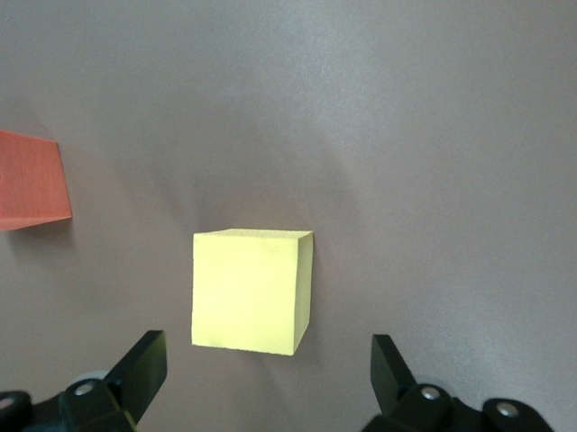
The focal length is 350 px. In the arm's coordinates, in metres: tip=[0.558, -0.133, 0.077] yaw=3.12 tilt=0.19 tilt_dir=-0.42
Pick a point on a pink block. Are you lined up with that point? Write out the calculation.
Pink block: at (32, 184)
Going straight down, the gripper lands at: (280, 334)
Gap right in the picture: about -0.189 m
Gap up in the picture: about 0.090 m
Picture right, in the arm's axes = (cos(yaw), sin(yaw)) = (cos(3.12), sin(3.12)) = (-1.000, 0.022)
Picture up, in the arm's axes = (-sin(yaw), cos(yaw)) = (-0.022, -1.000)
Move = gap right * picture right + gap up * picture up = -0.189 * (-1.000, 0.022) + 0.090 * (-0.022, -1.000) = (0.187, -0.094) m
New position = tip + move = (0.558, -0.133) + (0.187, -0.094) = (0.745, -0.227) m
Length of the move = sqrt(0.187^2 + (-0.094)^2) = 0.209 m
Lined up (within 0.02 m)? 0.209 >= 0.02, so no
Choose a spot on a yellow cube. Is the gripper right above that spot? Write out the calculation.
Yellow cube: at (251, 279)
Going straight down, the gripper lands at: (280, 334)
Gap right in the picture: about -0.016 m
Gap up in the picture: about 0.030 m
Picture right, in the arm's axes = (cos(yaw), sin(yaw)) = (cos(3.12), sin(3.12)) = (-1.000, 0.022)
Picture up, in the arm's axes = (-sin(yaw), cos(yaw)) = (-0.022, -1.000)
Move = gap right * picture right + gap up * picture up = -0.016 * (-1.000, 0.022) + 0.030 * (-0.022, -1.000) = (0.015, -0.030) m
New position = tip + move = (0.558, -0.133) + (0.015, -0.030) = (0.573, -0.163) m
Length of the move = sqrt(0.015^2 + (-0.030)^2) = 0.034 m
Lined up (within 0.02 m)? 0.034 >= 0.02, so no
